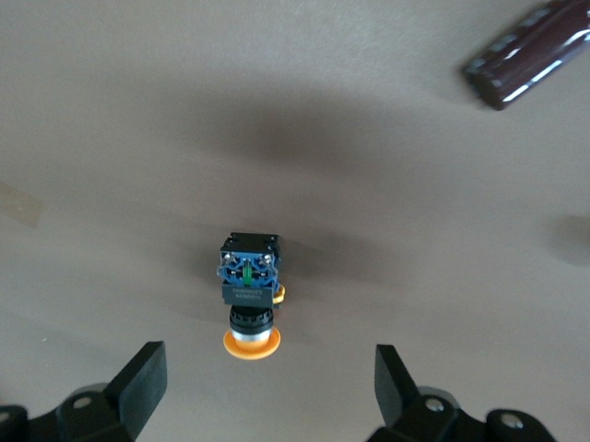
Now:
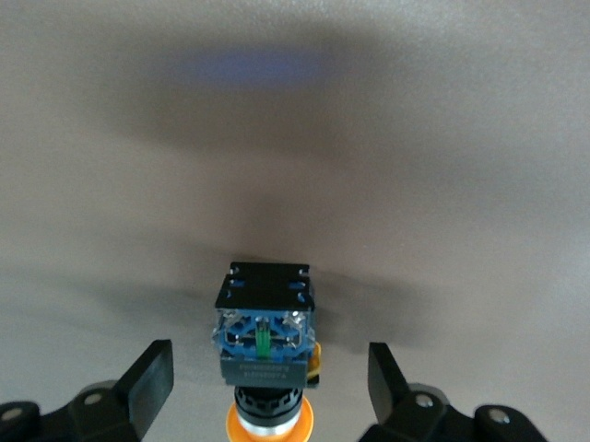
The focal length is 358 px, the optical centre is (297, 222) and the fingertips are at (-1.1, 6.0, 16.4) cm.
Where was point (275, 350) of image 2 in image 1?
[254, 280]
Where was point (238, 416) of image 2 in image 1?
[231, 330]
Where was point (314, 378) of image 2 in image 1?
[279, 305]
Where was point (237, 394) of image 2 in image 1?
[231, 313]
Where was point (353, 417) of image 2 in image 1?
[309, 351]
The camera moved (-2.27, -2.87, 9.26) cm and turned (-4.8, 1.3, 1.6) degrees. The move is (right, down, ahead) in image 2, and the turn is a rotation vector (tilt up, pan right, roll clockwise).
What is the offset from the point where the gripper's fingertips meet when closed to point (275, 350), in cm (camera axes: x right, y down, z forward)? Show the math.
Same point in image 1: (254, 280)
Lens distortion: small
Corrected for the turn = (254, 280) rotated by (4.8, -1.3, -1.6) degrees = (247, 251)
Parallax in y = 251 - 350 = -99 px
Pixels from centre = 251 - 222 = 29 px
Depth = (focal length * move down - pixels from centre * move ahead) / parallax = (358 * (-2.87) - 29 * 9.26) / (-99) = (-1027.46 - 268.54) / (-99) = -1296 / (-99) = 13.1 cm
Right of the camera = (x - centre x) * depth / focal length = (275 - 297) * 13.1 / 358 = -0.8 cm
Down from the camera = (y - centre y) * depth / focal length = (350 - 222) * 13.1 / 358 = 4.7 cm
From the fingertips = (right, down, depth) - fingertips = (-0.8, 4.7, 13.1) - (-1.1, 6.0, 16.4) = (0.3, -1.3, -3.3) cm
Would closing now pinch that exact spot? maybe
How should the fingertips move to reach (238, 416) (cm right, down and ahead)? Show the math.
Same point in image 1: (231, 330)
Lens distortion: small
Corrected for the turn = (231, 330) rotated by (4.8, -1.3, -1.6) degrees = (227, 300)
Parallax in y = 300 - 416 = -116 px
Pixels from centre = 300 - 222 = 78 px
Depth = (focal length * move down - pixels from centre * move ahead) / parallax = (358 * (-2.87) - 78 * 9.26) / (-116) = (-1027.46 - 722.28) / (-116) = -1749.74 / (-116) = 15.1 cm
Right of the camera = (x - centre x) * depth / focal length = (238 - 297) * 15.1 / 358 = -2.5 cm
Down from the camera = (y - centre y) * depth / focal length = (416 - 222) * 15.1 / 358 = 8.2 cm
From the fingertips = (right, down, depth) - fingertips = (-2.5, 8.2, 15.1) - (-1.1, 6.0, 16.4) = (-1.4, 2.2, -1.3) cm
Would closing now pinch that exact spot? no
